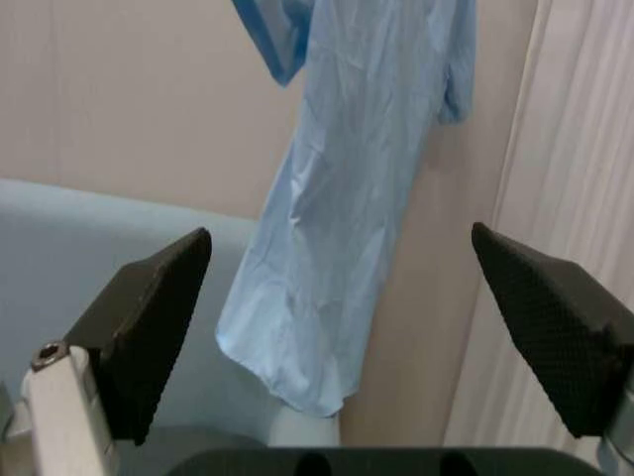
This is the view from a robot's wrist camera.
1. In this image, is point <424, 263> over 40 inches away from the camera? Answer yes or no.
No.
2. is point <28, 301> more distant from the lens than point <374, 183>
Answer yes or no.
Yes.
3. Depth reading at point <308, 228>? Tell me briefly.
Its depth is about 18.3 inches.
4. How far is it from point <198, 77> over to point <164, 153>? Tell me briefly.
About 6.2 inches, straight-line.
5. distance from camera to point <198, 77>? Tell me briefly.
Estimated at 29.3 inches.
